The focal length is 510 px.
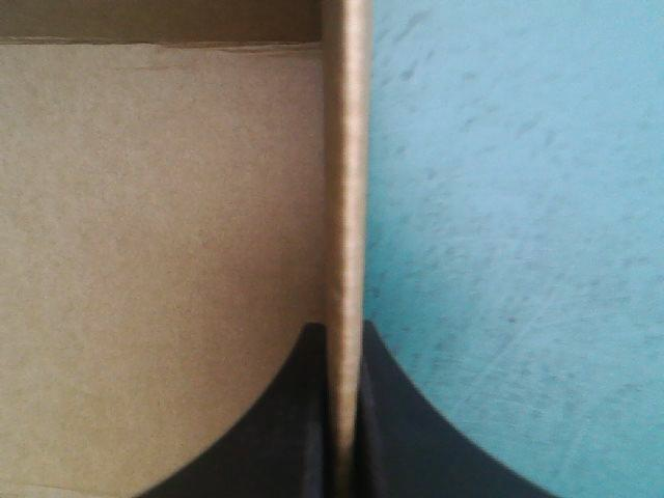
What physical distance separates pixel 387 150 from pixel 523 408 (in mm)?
116

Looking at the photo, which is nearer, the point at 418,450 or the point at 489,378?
the point at 418,450

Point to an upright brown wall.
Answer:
[348, 157]

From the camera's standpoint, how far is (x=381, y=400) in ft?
0.276

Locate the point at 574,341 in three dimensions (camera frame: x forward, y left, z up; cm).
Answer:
(20.5, -9.6, -4.6)

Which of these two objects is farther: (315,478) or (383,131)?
(383,131)

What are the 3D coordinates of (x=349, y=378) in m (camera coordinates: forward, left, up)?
(0.092, -0.003, -0.027)

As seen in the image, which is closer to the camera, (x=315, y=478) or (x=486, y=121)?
(x=315, y=478)

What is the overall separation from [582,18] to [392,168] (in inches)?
3.66

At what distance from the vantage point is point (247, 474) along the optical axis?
6.4 centimetres

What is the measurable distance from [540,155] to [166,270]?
5.87 inches

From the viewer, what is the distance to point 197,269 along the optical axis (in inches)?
7.13

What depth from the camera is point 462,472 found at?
6.4 centimetres

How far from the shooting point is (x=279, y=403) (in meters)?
0.084

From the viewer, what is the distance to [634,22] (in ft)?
0.655

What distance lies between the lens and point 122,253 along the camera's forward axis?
0.182 meters

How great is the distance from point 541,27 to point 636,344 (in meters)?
0.130

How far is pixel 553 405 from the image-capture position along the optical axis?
205 millimetres
